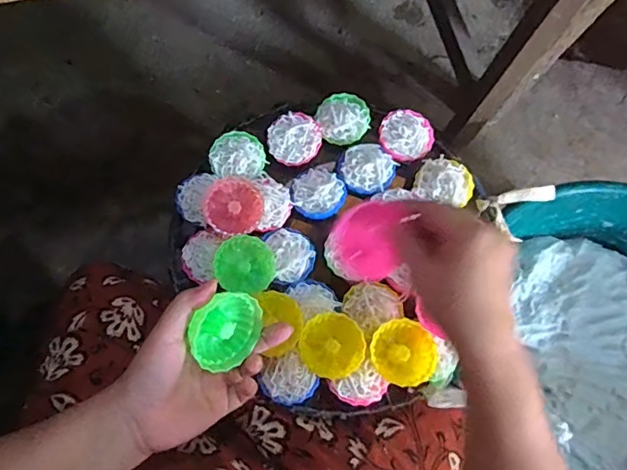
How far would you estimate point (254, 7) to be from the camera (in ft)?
3.24

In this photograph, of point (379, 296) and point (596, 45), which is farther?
point (596, 45)

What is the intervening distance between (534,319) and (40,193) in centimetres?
79.0

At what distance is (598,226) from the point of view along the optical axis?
80.8 cm

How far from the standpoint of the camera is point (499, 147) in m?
0.94

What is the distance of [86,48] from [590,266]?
0.93 meters

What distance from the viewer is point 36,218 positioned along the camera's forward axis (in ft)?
2.57

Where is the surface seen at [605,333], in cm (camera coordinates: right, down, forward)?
(40.7, 14.0, 77.2)

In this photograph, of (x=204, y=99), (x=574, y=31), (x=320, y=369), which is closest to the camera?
(x=320, y=369)

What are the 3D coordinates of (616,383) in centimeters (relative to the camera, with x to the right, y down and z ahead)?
(40.9, 20.4, 74.8)

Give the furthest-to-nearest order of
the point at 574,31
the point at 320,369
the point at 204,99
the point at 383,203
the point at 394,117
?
1. the point at 204,99
2. the point at 574,31
3. the point at 394,117
4. the point at 320,369
5. the point at 383,203

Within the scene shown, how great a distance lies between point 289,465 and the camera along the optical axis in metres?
0.52

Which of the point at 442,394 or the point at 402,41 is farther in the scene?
the point at 402,41

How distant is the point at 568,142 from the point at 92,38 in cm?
88.4

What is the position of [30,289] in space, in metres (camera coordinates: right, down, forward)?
(-0.445, 0.086, 0.748)

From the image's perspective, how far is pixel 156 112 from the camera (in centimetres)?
82.1

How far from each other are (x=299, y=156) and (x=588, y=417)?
53.7 centimetres

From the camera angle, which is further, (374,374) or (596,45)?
(596,45)

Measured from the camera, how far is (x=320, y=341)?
0.50m

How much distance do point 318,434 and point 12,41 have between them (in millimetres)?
839

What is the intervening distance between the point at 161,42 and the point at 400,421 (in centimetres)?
78.2

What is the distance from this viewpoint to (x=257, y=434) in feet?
1.76

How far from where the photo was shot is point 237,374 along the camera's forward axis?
39.7cm
